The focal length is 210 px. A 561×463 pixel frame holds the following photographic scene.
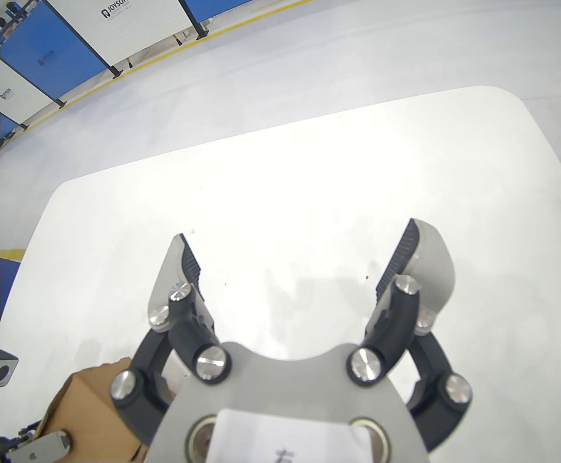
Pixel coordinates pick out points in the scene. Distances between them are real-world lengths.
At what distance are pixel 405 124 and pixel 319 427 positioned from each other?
1.147ft

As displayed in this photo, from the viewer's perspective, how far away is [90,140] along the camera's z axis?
2.184 m

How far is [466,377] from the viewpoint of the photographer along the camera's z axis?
17.4 cm

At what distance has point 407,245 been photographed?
0.090m

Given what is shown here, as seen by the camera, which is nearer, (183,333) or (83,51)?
(183,333)

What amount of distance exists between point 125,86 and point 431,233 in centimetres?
376.2

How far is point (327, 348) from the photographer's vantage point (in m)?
0.212

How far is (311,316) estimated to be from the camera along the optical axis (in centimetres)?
22.8

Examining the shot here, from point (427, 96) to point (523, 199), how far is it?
0.191 meters

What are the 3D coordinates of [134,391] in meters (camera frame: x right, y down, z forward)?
(-0.049, 0.052, 0.060)

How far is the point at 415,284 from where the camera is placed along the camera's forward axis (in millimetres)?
79

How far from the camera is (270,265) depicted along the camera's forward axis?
265mm

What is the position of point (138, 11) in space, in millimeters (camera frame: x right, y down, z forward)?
(-1834, -2583, 2220)

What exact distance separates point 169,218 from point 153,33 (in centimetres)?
362.7

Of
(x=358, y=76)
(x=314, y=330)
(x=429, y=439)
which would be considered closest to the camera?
(x=429, y=439)

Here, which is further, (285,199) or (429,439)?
(285,199)

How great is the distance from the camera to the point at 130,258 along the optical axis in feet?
1.108
